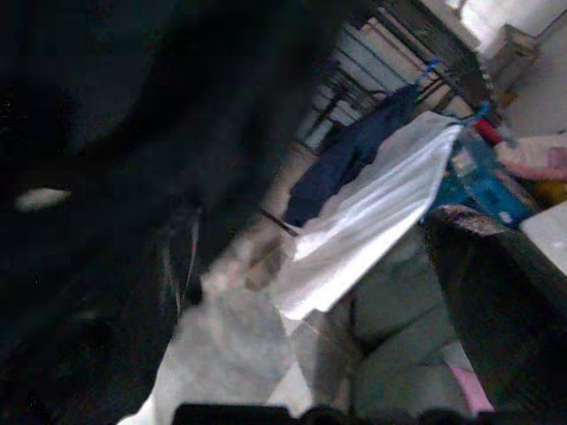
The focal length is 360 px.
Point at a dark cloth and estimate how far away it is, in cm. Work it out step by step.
Pixel: (353, 150)
Endpoints: (283, 216), (416, 87)
Size in the image = √((416 - 283)² + (216 - 87)²) = 185 px
True size ≈ 40.4 cm
Depth = focal length · true size / size in the image = 360 · 40.4 / 185 = 78.6 cm
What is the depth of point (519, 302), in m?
0.07
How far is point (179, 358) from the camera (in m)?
0.87
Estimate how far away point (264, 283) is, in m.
1.16
